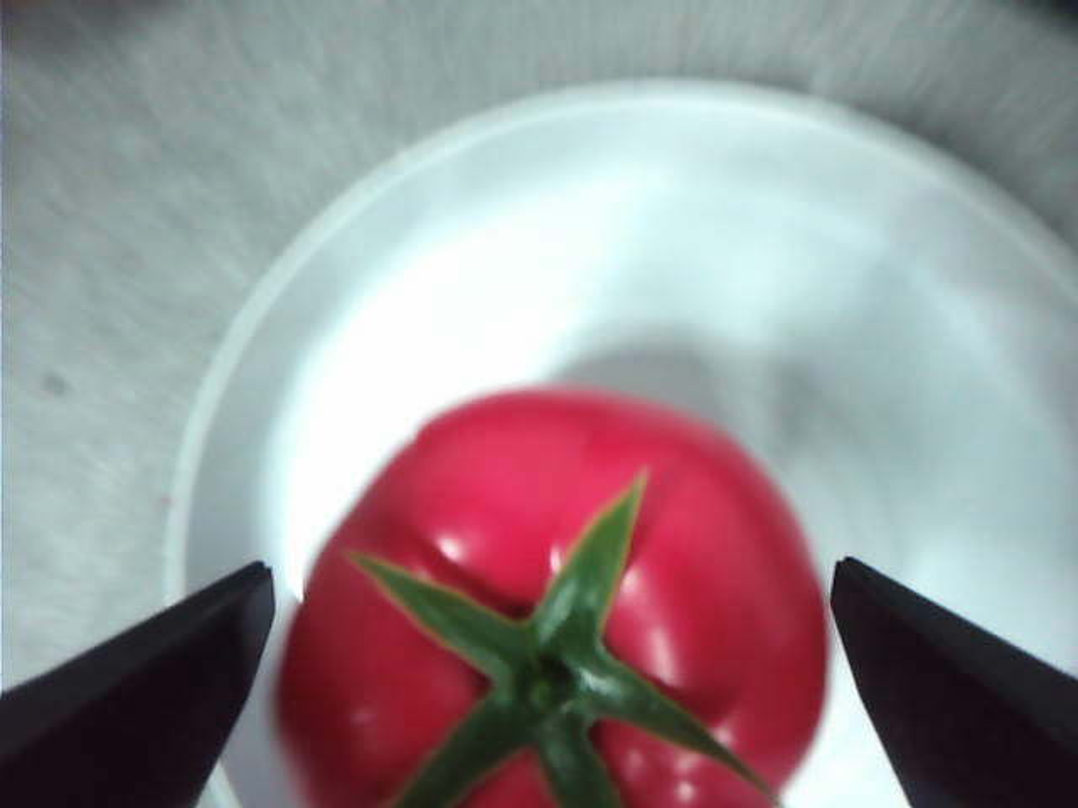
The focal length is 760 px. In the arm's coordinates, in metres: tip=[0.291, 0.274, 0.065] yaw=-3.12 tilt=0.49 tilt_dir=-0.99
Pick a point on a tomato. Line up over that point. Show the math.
Tomato: pixel (551, 568)
Spot straight below the gripper: (558, 584)
Error right in the picture ≈ 0.005 m
Error up in the picture ≈ 0.006 m
Picture right, in the arm's axes = (cos(yaw), sin(yaw)) = (cos(-3.12), sin(-3.12)) = (-1.000, -0.022)
Picture up, in the arm's axes = (-sin(yaw), cos(yaw)) = (0.022, -1.000)
Move = error right * picture right + error up * picture up = 0.005 * (-1.000, -0.022) + 0.006 * (0.022, -1.000) = (-0.005, -0.006) m
New position = tip + move = (0.291, 0.274) + (-0.005, -0.006) = (0.286, 0.268) m
Length of the move = sqrt((-0.005)^2 + (-0.006)^2) = 0.008 m
Lined up already (within 0.02 m)? 0.008 < 0.02, so yes
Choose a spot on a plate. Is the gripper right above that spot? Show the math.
Plate: pixel (507, 270)
Spot straight below the gripper: (558, 584)
Error right in the picture ≈ -0.019 m
Error up in the picture ≈ 0.057 m
Picture right, in the arm's axes = (cos(yaw), sin(yaw)) = (cos(-3.12), sin(-3.12)) = (-1.000, -0.022)
Picture up, in the arm's axes = (-sin(yaw), cos(yaw)) = (0.022, -1.000)
Move = error right * picture right + error up * picture up = -0.019 * (-1.000, -0.022) + 0.057 * (0.022, -1.000) = (0.020, -0.057) m
New position = tip + move = (0.291, 0.274) + (0.020, -0.057) = (0.311, 0.217) m
Length of the move = sqrt(0.020^2 + (-0.057)^2) = 0.060 m
Lined up (within 0.02 m)? 0.060 >= 0.02, so no
